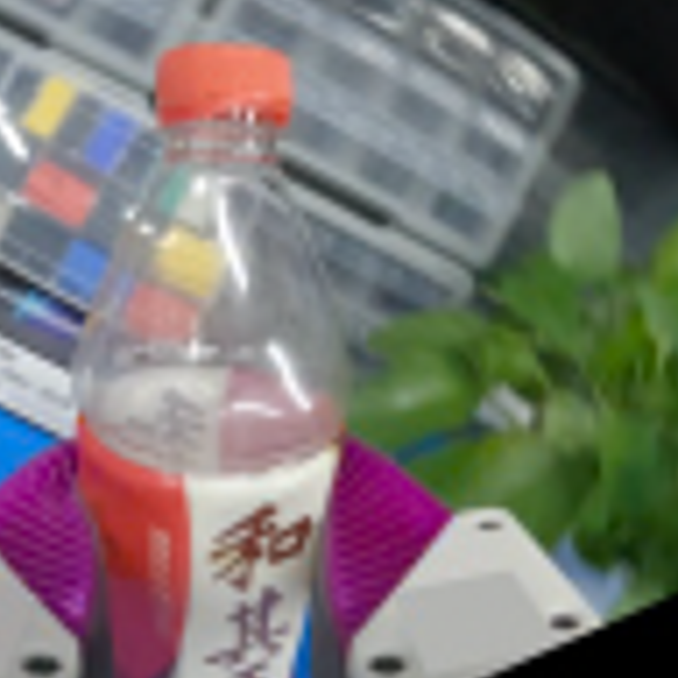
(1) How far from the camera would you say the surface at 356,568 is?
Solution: The camera is 102 mm from the surface at 356,568.
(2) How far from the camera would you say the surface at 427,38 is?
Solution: The camera is 413 mm from the surface at 427,38.
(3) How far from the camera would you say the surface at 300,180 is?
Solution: The camera is 439 mm from the surface at 300,180.
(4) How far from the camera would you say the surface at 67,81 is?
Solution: The camera is 348 mm from the surface at 67,81.
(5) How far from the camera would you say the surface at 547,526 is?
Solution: The camera is 242 mm from the surface at 547,526.
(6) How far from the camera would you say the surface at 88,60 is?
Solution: The camera is 381 mm from the surface at 88,60.
